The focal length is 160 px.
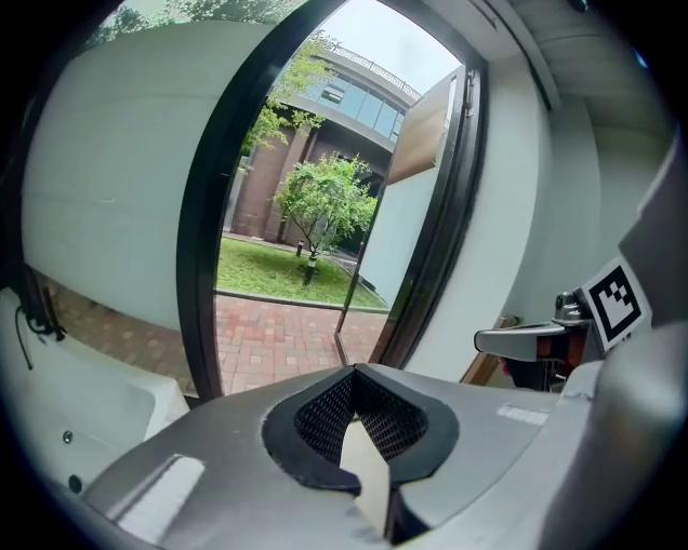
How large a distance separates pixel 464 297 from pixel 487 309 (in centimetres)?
11.0

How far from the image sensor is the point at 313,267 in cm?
282.3

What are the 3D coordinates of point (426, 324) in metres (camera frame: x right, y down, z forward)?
(0.399, 0.240, 0.714)

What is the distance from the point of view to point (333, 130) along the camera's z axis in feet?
18.343

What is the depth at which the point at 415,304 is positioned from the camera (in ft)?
2.411

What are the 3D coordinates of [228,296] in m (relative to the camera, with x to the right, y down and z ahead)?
(-1.476, 0.274, 1.830)

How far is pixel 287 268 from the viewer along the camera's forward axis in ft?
11.775

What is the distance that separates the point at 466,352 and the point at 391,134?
956.7 centimetres

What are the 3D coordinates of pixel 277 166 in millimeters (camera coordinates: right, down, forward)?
(-2694, -4377, 5628)

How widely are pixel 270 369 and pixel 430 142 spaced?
6.216 ft

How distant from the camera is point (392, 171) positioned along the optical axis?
3.703 ft

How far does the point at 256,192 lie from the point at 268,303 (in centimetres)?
583.7

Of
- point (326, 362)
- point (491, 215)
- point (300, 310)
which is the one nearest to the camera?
point (491, 215)

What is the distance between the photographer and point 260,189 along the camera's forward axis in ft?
18.860

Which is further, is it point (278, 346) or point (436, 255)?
point (278, 346)

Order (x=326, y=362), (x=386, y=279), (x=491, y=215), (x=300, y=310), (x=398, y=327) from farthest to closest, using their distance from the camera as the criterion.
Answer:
(x=300, y=310)
(x=326, y=362)
(x=386, y=279)
(x=398, y=327)
(x=491, y=215)

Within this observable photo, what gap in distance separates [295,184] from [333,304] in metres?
2.676

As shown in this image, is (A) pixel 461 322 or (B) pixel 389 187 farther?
(B) pixel 389 187

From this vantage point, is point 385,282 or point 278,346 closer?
point 385,282

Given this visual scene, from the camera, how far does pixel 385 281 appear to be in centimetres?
99.7

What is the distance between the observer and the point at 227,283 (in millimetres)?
2065

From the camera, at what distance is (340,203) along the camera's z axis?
127.79 inches

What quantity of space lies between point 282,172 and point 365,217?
4.454 meters
